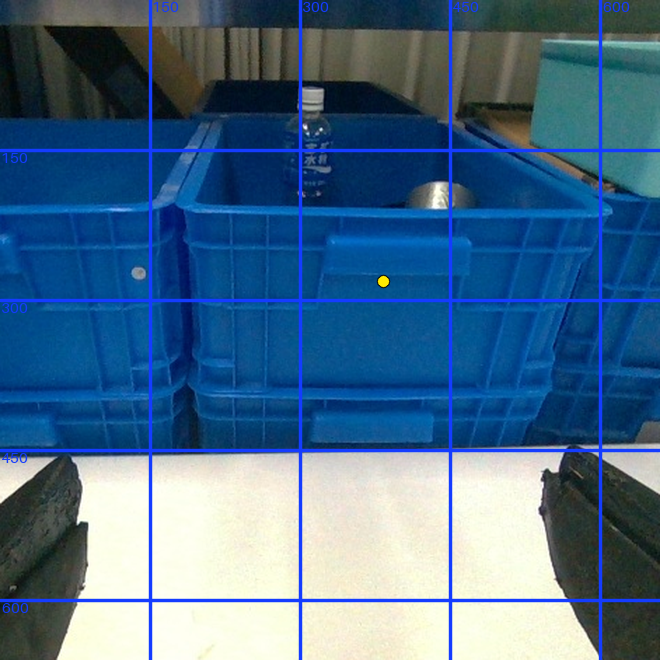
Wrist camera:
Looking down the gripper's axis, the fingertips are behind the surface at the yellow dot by 32.0 centimetres.
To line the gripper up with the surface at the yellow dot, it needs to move 7.9 centimetres to the right.
